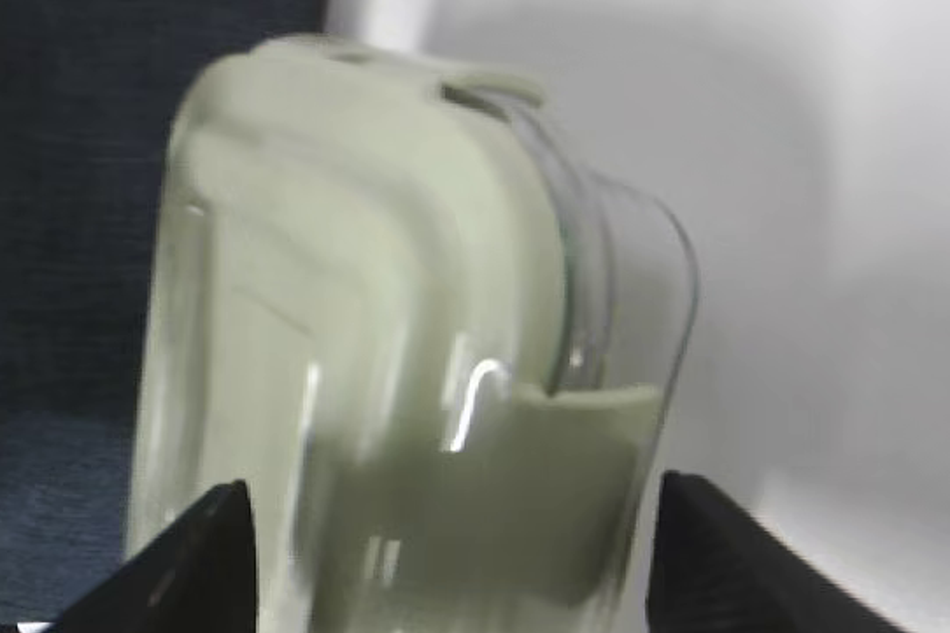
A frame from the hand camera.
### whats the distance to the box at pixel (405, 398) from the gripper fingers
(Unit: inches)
It's 1.1 inches.

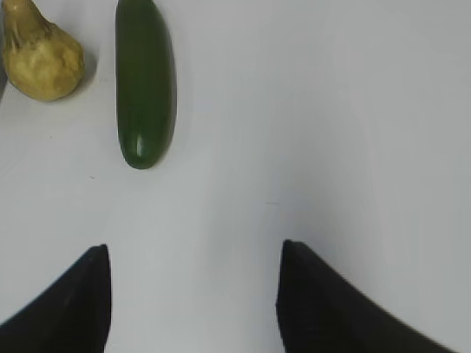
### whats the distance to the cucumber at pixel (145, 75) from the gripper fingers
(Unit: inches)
It's 10.2 inches.

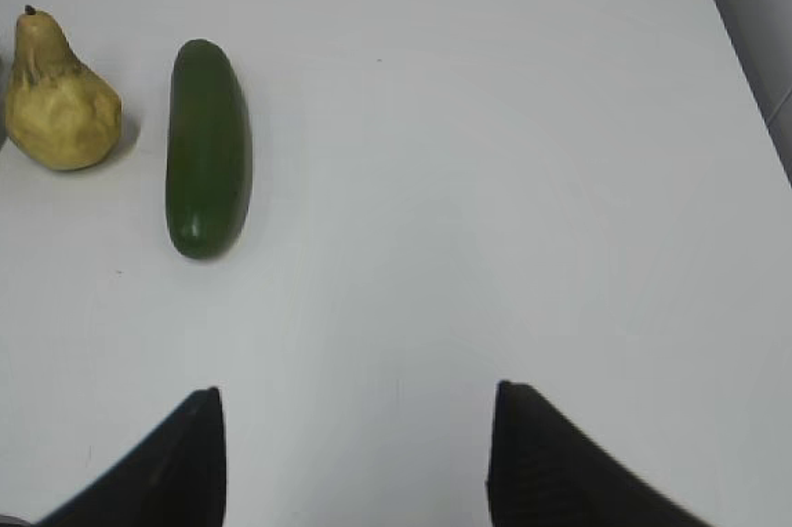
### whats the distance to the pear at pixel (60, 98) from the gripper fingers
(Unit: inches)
It's 13.8 inches.

